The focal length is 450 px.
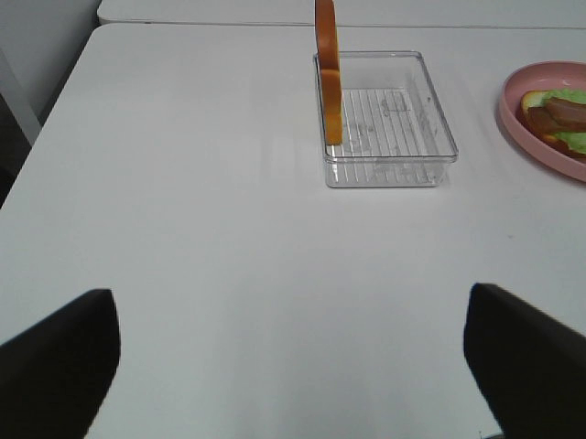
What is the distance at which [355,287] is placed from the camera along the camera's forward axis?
0.400m

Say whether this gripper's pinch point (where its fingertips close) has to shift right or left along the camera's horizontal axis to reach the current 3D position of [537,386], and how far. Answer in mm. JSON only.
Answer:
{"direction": "right", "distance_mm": 49}

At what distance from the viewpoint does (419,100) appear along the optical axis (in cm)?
54.2

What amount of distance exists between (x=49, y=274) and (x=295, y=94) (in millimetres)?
348

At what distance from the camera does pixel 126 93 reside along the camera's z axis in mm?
581

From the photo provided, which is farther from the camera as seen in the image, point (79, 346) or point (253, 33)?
point (253, 33)

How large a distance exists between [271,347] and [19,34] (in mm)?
485

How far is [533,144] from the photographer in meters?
0.493

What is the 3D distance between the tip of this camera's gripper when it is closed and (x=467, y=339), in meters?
0.047

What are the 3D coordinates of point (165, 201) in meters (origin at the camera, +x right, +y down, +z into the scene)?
(-0.128, 0.002, 0.462)

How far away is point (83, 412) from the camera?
102 millimetres

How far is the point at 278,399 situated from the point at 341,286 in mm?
109

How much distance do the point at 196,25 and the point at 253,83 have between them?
17.5 centimetres

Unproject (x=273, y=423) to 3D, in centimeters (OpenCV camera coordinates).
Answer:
(-1.3, 16.1, 32.6)

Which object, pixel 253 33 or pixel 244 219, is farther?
pixel 253 33

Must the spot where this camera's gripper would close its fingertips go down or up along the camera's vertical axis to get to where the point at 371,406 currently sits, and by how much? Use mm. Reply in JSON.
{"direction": "down", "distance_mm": 121}

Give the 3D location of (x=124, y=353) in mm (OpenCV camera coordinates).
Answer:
(-132, 122, 360)

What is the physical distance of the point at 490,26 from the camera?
2.289 ft

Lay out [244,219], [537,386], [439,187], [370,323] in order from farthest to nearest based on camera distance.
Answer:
1. [439,187]
2. [244,219]
3. [370,323]
4. [537,386]

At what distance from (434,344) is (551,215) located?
198 millimetres

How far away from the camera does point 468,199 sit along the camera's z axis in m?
0.469

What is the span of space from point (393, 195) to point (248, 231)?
15.6 cm

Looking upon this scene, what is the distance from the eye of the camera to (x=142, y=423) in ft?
1.070

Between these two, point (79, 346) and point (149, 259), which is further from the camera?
point (149, 259)

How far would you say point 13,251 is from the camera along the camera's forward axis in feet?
1.380

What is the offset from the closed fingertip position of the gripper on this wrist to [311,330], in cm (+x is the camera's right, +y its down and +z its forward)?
(1.7, 7.7, 25.3)

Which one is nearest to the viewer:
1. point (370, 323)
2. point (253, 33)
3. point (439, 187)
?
point (370, 323)
